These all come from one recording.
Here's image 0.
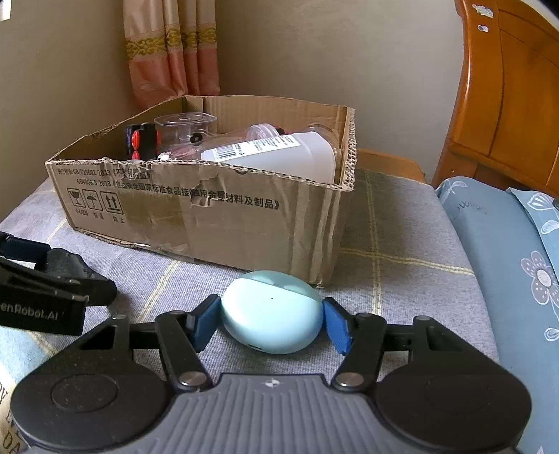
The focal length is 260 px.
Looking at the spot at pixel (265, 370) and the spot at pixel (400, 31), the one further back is the spot at pixel (400, 31).
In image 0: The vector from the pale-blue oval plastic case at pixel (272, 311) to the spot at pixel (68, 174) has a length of 18.8 centimetres.
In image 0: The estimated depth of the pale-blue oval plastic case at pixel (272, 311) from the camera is 12.4 centimetres.
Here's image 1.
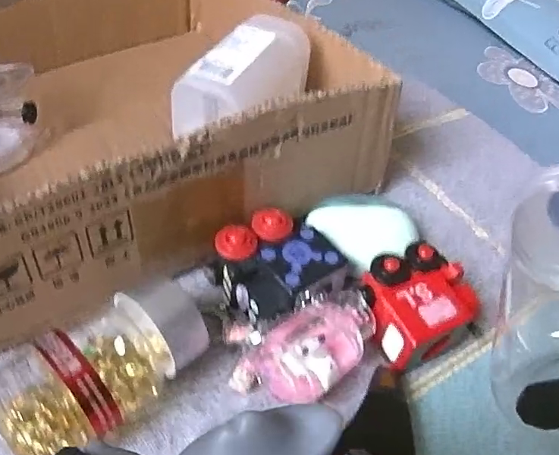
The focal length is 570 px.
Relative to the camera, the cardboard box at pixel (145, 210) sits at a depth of 23.5 centimetres.
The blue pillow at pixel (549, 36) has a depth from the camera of 72.1 centimetres.
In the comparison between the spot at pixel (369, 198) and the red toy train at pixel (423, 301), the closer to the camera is the red toy train at pixel (423, 301).
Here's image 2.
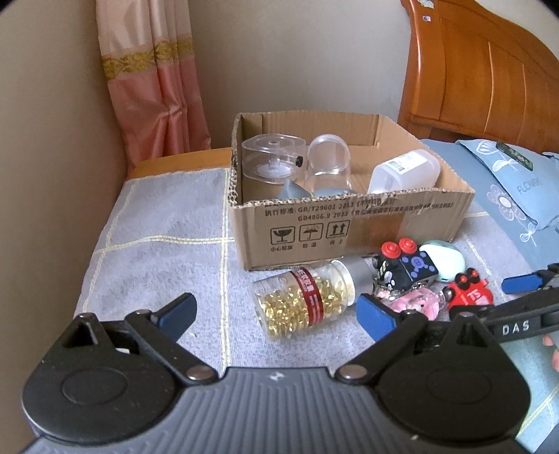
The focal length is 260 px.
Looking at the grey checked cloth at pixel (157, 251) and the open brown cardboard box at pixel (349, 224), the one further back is the grey checked cloth.
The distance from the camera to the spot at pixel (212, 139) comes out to 92.4 centimetres.
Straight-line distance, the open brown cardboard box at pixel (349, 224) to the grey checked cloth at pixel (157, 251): 19.0 centimetres.
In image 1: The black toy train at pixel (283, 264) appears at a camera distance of 24.9 centimetres.
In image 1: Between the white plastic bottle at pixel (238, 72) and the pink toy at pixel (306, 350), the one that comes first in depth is the pink toy.
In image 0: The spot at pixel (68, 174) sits 16.0 centimetres from the camera.
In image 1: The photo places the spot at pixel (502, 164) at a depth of 37.2 centimetres.
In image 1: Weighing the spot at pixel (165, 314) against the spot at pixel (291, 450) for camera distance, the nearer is the spot at pixel (291, 450).
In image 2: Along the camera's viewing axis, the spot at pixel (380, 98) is 83.3 centimetres out.
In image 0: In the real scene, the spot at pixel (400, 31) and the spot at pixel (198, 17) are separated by 57.5 centimetres, point to point.
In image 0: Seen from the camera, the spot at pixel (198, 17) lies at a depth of 52.0 centimetres.
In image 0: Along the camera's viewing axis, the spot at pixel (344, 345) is 9.4 centimetres out.
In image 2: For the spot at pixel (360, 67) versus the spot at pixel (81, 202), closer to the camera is the spot at pixel (81, 202).
